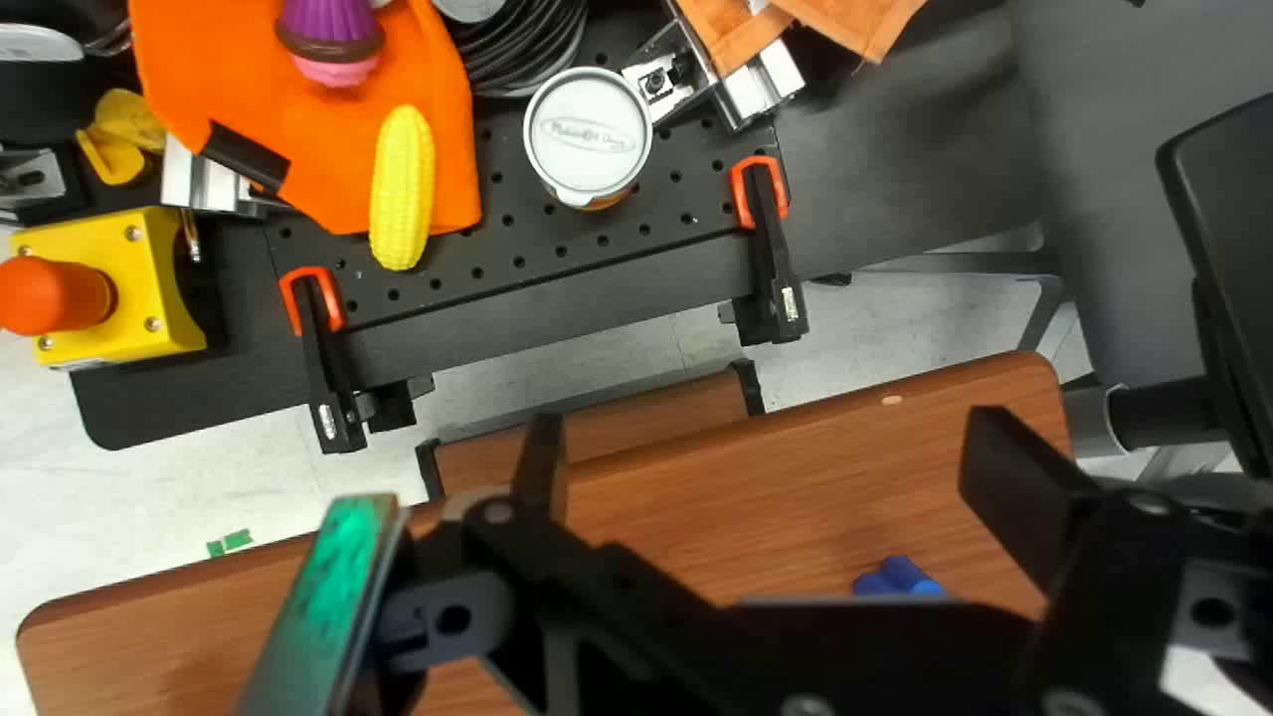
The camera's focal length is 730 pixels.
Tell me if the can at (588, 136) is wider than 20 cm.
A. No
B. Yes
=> A. No
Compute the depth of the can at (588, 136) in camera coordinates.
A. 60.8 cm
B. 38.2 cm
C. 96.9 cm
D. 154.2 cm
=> B. 38.2 cm
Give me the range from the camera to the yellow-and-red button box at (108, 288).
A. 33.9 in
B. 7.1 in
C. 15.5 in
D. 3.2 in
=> C. 15.5 in
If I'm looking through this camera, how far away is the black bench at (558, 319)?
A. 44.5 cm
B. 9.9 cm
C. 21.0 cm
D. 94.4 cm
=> A. 44.5 cm
